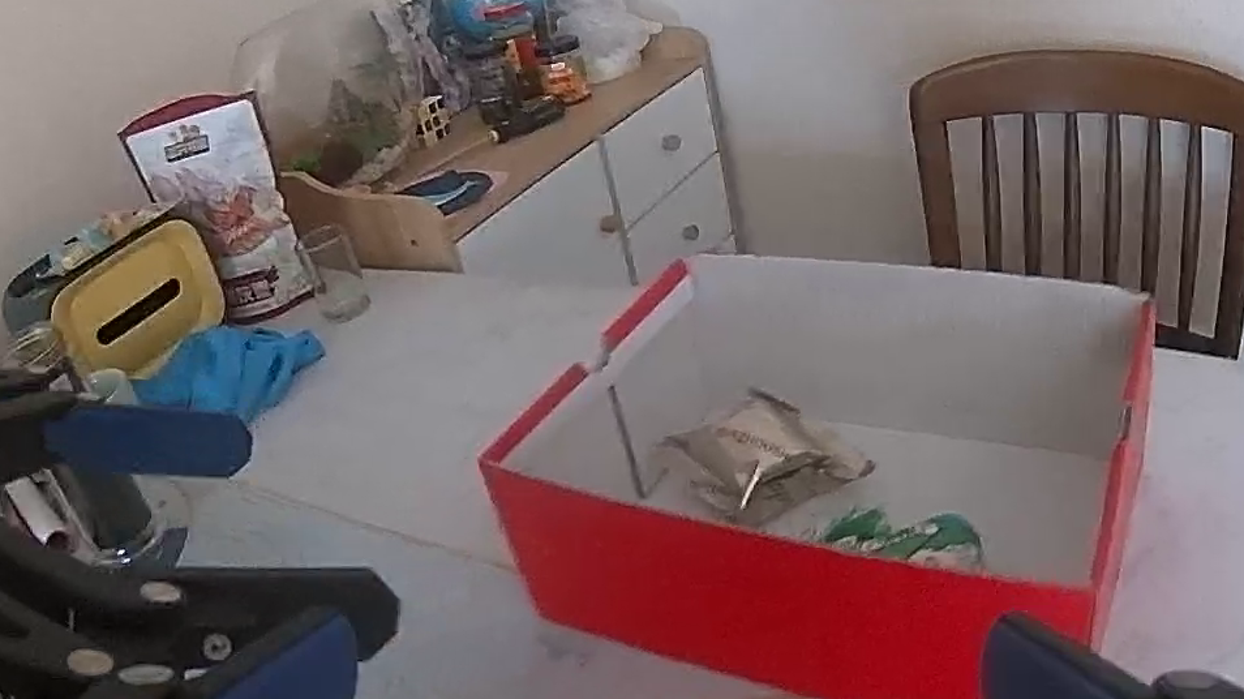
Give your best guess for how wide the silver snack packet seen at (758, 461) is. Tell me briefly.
8.0 cm
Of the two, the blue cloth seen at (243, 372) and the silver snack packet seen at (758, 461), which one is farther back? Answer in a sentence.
The blue cloth, it's more distant.
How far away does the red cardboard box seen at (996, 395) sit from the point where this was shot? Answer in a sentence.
It's roughly 53.1 cm from the lens.
